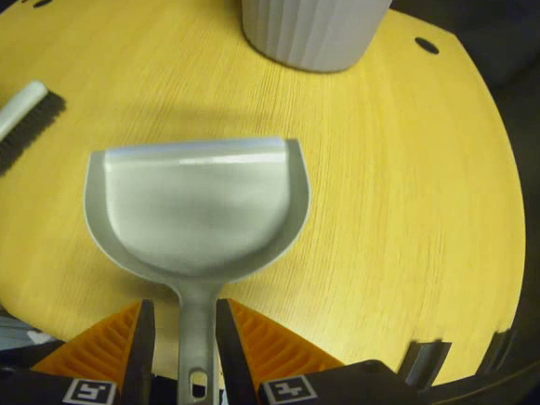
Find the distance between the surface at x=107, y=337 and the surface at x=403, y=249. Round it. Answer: 12 inches.
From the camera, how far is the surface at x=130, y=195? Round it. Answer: 10 inches.
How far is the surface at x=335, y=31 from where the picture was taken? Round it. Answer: 11 inches.
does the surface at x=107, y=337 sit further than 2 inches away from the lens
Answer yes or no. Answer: Yes.
